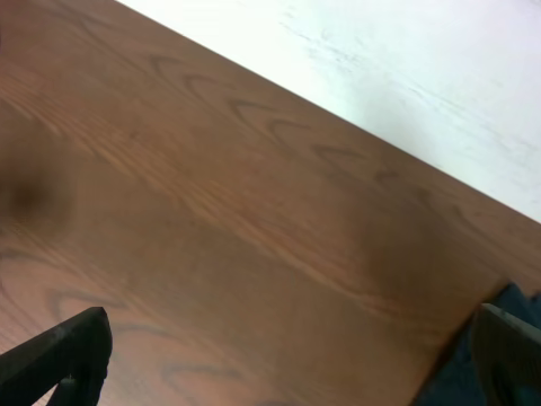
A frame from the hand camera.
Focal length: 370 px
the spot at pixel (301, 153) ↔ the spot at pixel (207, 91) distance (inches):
9.3
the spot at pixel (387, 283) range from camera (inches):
24.4
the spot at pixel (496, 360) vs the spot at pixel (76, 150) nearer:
spot at pixel (496, 360)
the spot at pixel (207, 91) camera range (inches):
29.9
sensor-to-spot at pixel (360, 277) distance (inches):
24.4
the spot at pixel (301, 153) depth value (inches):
28.4
